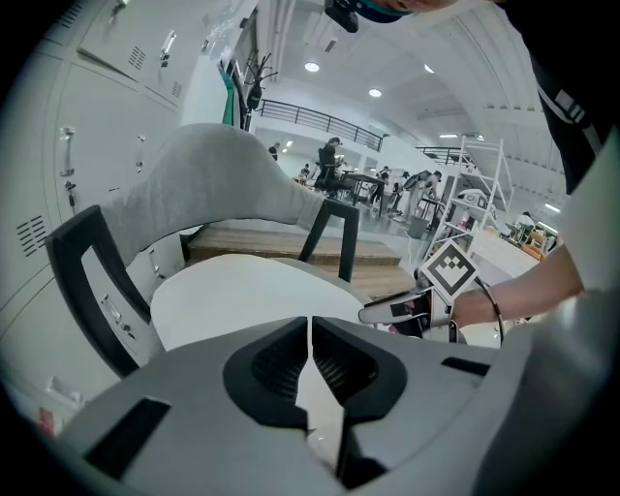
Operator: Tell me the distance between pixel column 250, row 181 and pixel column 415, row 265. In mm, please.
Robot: 2194mm
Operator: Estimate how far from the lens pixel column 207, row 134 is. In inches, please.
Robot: 11.2in
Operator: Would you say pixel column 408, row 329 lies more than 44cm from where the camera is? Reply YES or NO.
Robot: NO
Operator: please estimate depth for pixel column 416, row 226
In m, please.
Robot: 1.846m
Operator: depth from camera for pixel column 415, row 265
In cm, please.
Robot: 176.7cm
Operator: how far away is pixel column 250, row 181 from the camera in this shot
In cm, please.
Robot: 39.0cm
